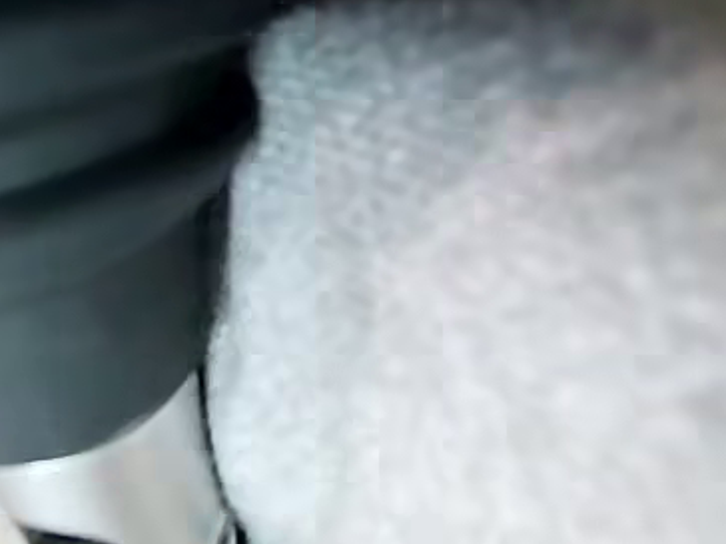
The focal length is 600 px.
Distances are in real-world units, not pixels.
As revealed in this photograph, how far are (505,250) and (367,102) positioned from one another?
3.2 cm

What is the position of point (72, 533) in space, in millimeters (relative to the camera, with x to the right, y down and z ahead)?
(-40, 36, 84)

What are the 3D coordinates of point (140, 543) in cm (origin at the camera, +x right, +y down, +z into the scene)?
(-3.2, 3.9, 8.7)

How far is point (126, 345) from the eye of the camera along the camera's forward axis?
67 millimetres

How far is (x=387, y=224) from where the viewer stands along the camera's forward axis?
0.280 ft

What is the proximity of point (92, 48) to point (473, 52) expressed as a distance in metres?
0.05

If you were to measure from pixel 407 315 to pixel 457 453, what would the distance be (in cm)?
1.8

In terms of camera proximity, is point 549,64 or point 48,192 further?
point 549,64

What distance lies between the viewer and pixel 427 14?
0.290ft

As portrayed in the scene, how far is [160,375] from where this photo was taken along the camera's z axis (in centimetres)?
7.2

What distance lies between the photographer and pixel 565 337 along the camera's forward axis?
0.07 meters

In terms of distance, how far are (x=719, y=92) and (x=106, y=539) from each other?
93 mm

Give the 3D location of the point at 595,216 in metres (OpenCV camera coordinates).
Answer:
(0.024, -0.006, 0.067)

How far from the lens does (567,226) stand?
0.07 metres

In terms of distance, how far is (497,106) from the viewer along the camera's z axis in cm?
7.6

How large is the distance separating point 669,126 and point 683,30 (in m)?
0.01

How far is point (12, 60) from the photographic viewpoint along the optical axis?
46mm

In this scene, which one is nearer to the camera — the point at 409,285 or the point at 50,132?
the point at 50,132

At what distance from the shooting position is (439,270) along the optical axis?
0.259ft

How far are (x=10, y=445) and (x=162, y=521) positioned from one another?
2.6 centimetres
